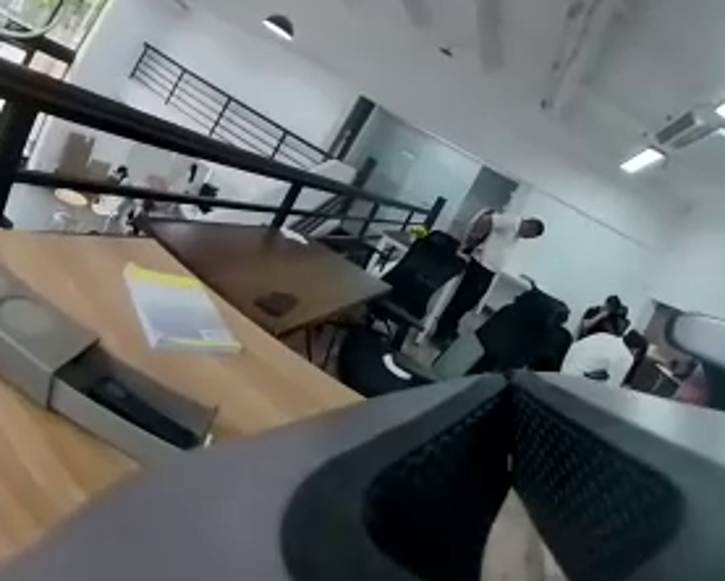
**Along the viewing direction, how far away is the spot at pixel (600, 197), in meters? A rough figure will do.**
~4.84 meters

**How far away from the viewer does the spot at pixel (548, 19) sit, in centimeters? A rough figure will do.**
~312 centimeters

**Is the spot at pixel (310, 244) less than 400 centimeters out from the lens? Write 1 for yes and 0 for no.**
1

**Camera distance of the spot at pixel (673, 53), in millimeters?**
~2312 millimeters

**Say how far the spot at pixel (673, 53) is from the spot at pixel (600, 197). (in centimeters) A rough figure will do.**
~273 centimeters

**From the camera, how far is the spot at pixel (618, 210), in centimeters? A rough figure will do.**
~478 centimeters

